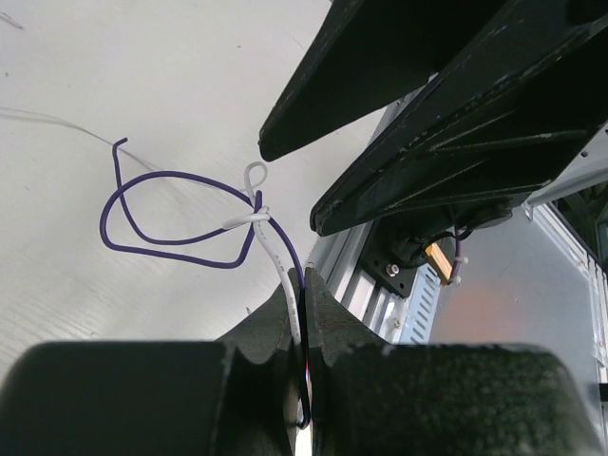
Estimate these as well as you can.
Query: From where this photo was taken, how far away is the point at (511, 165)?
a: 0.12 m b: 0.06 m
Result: a: 0.12 m
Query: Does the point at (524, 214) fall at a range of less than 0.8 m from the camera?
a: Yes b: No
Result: a: Yes
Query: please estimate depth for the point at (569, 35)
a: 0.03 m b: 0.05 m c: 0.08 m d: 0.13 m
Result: c: 0.08 m
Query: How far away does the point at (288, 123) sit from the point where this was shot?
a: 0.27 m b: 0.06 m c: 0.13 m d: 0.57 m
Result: c: 0.13 m
